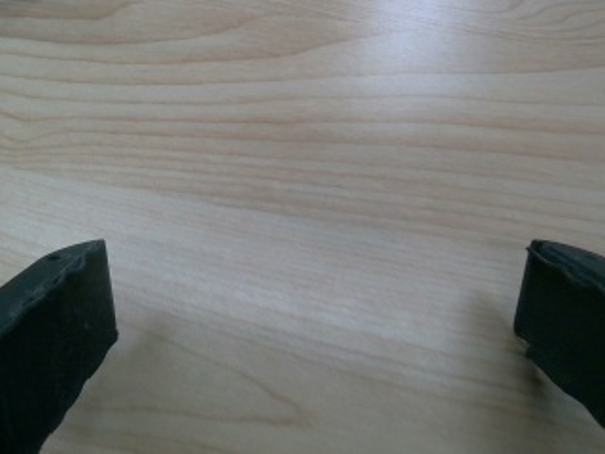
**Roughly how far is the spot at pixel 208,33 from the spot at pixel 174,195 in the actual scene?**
72 millimetres

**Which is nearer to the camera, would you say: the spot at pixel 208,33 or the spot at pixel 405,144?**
The spot at pixel 405,144

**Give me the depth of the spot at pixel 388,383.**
95 millimetres

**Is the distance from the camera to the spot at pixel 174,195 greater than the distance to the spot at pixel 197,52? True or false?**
False

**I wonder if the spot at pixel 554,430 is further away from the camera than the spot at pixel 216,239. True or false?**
False

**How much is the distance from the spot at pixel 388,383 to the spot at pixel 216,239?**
57 millimetres

